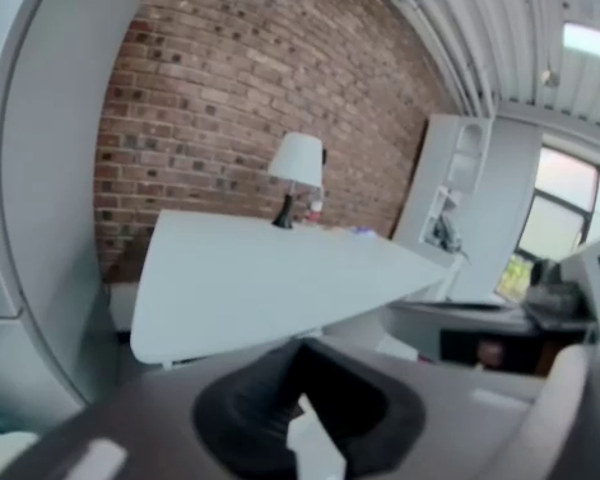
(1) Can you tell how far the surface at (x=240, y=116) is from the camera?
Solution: Around 710 millimetres.
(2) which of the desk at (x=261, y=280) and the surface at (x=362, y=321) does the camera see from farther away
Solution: The surface at (x=362, y=321).
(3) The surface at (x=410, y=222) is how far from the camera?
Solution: Around 1554 millimetres.
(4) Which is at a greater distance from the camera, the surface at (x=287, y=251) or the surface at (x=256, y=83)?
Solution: The surface at (x=256, y=83).
